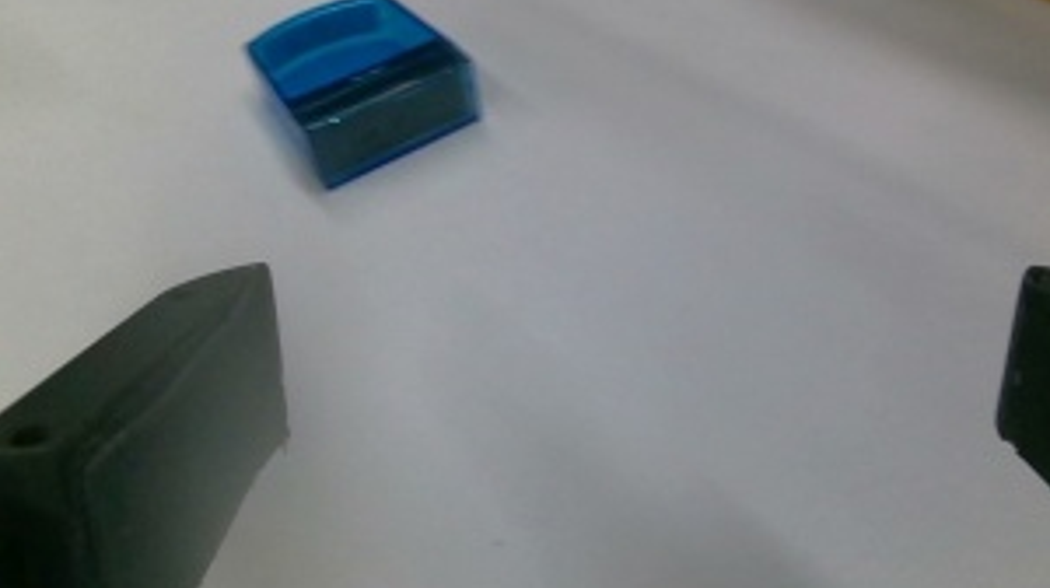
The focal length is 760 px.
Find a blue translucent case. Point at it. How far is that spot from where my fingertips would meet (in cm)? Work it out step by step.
Where the fingertips would meet: at (629, 285), depth ≈ 11.2 cm
Blue translucent case: at (365, 75), depth ≈ 20.8 cm
Ahead = object depth − fingertip depth = 20.8 − 11.2 = 9.6 cm
Right of the fingertips ≈ -6.4 cm
Down from the fingertips ≈ -5.2 cm
Total distance = √(ahead² + right² + down²) = √(9.6² + (-6.4)² + (-5.2)²) = 12.7 cm
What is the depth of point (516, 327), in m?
0.175
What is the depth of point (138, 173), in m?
0.216
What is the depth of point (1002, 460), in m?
0.148
